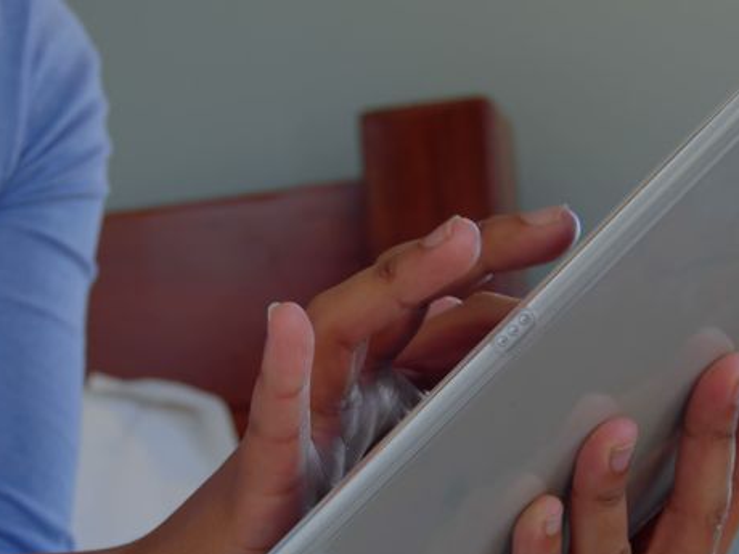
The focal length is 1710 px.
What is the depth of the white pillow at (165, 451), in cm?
172.1
